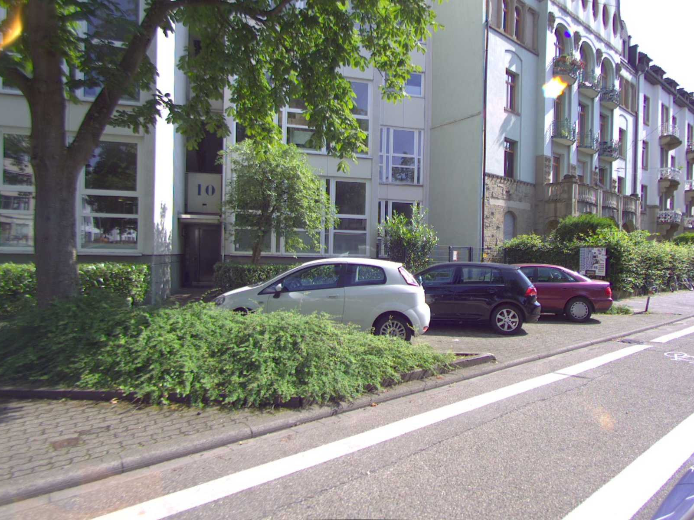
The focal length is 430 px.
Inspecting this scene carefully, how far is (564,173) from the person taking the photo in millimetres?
24749

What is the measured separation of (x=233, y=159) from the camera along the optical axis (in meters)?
12.4

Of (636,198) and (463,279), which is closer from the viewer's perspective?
(463,279)

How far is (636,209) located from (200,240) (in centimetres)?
2620

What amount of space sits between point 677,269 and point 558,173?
8.62 m

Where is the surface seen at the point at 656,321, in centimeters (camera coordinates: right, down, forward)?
(781, 149, 1065)

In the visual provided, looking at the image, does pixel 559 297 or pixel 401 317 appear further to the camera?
pixel 559 297

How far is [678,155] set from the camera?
39.1 meters

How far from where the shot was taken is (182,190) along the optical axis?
15.6 m

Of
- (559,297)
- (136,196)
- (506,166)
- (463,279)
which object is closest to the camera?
(463,279)

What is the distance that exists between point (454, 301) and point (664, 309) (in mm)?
8514

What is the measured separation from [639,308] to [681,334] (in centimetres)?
453

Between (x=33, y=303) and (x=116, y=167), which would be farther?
(x=116, y=167)

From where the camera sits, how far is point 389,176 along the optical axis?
22.3 metres

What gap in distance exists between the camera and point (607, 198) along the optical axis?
80.0 feet

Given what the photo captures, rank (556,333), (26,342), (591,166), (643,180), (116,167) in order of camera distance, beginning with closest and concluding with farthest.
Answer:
(26,342) < (556,333) < (116,167) < (591,166) < (643,180)

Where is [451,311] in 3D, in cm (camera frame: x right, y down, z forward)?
(221, 105, 900)

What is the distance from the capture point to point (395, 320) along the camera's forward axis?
6981mm

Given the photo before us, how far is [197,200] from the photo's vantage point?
628 inches

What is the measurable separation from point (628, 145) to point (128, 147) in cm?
3346

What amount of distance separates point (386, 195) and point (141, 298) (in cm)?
1410

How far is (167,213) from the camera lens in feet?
42.4

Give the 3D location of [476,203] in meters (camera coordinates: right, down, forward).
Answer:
(6.19, -2.57, 20.29)
